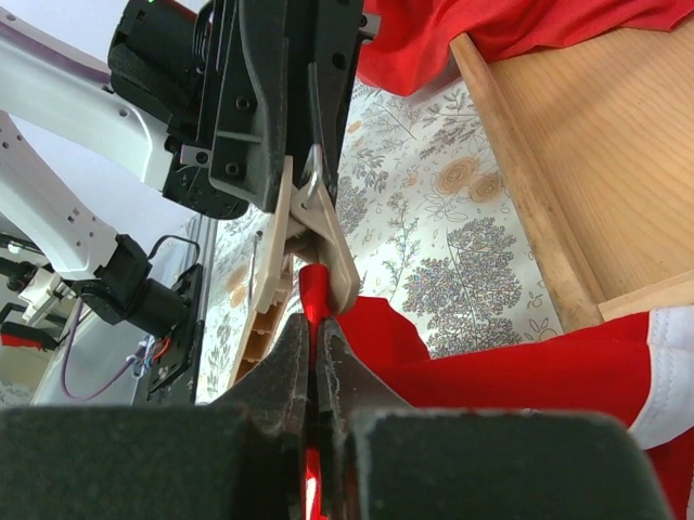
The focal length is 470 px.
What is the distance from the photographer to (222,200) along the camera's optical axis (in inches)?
13.61

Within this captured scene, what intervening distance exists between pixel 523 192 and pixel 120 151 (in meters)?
0.273

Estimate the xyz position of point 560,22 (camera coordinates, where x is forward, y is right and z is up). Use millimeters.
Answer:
(392, 172, 193)

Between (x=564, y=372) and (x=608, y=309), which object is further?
(x=608, y=309)

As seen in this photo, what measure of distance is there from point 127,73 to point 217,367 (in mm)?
305

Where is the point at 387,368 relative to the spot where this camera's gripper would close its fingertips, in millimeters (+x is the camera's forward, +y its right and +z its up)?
(3, 23, -16)

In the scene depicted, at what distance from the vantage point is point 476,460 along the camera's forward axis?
0.032 metres

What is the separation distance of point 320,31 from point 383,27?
12.28 inches

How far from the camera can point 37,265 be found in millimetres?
1418

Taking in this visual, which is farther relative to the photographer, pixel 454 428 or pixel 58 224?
pixel 58 224

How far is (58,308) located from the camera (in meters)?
1.476

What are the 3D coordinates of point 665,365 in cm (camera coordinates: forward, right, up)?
(14.8, 9.7, -3.2)

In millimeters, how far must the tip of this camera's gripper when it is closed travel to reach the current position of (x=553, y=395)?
77

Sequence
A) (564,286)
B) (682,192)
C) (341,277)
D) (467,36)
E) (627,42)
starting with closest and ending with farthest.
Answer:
(341,277) < (564,286) < (682,192) < (627,42) < (467,36)

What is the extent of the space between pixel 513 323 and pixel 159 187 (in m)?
0.263

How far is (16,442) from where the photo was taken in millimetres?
30

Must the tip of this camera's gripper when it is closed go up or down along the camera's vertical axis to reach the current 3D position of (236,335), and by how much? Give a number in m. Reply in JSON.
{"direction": "down", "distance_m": 0.061}

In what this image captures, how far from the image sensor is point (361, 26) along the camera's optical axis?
22.8 cm

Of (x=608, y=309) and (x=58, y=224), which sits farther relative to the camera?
(x=58, y=224)

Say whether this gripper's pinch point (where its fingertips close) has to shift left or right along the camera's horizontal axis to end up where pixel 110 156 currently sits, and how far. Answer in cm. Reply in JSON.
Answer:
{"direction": "left", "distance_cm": 16.6}

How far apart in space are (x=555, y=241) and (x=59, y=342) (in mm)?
1235

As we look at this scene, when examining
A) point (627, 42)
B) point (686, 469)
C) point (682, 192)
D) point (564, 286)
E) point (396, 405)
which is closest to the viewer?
point (396, 405)

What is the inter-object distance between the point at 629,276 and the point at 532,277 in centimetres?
5.4

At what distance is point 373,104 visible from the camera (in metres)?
0.591

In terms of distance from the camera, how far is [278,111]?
0.173 meters

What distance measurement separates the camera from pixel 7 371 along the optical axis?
7.083 ft

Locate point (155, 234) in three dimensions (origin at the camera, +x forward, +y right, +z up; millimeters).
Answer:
(873, -365, 49)
